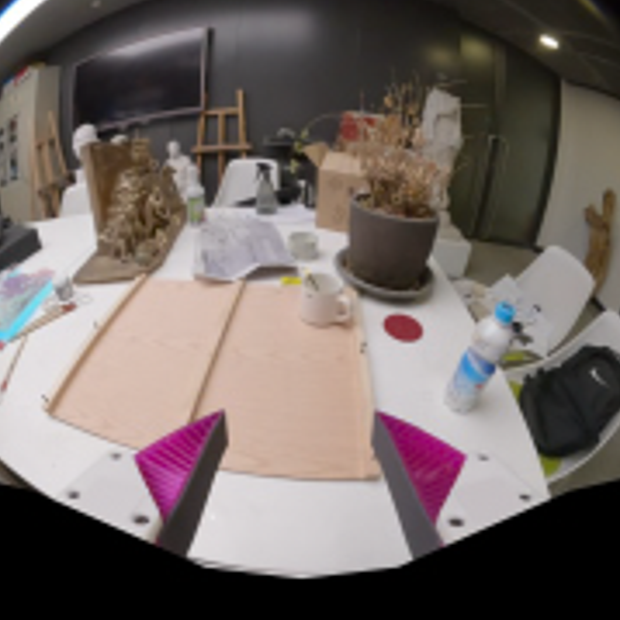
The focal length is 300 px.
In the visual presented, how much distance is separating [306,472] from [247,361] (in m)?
0.233

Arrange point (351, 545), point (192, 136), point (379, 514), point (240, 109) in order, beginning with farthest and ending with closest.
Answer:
point (192, 136) → point (240, 109) → point (379, 514) → point (351, 545)

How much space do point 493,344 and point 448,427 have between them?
159 millimetres

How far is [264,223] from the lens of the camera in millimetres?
1017

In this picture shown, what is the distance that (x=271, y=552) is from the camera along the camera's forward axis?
0.888 feet

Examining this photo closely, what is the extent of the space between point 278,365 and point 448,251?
216.5 cm

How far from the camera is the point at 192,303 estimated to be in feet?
2.156

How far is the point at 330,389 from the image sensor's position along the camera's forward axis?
490mm

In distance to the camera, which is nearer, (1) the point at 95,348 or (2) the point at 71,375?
(2) the point at 71,375

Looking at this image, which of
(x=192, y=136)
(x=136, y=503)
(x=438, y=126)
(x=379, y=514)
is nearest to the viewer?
(x=136, y=503)

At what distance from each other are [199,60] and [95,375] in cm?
263.9

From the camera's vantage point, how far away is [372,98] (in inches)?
85.26

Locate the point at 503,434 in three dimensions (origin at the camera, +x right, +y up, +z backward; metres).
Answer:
(0.339, -0.219, -0.411)

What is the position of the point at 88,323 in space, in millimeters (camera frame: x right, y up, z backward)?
(-517, -36, -566)

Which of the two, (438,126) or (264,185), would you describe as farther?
(438,126)

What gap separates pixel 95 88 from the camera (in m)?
1.665

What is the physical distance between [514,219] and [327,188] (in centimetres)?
337.5

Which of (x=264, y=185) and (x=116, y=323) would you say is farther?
(x=264, y=185)

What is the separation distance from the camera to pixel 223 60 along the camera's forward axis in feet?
6.005

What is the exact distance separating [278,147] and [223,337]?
84.81 inches

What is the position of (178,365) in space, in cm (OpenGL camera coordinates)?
(-23.6, -10.1, -50.3)

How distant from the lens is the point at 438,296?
75.0cm

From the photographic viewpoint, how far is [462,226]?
10.252 feet
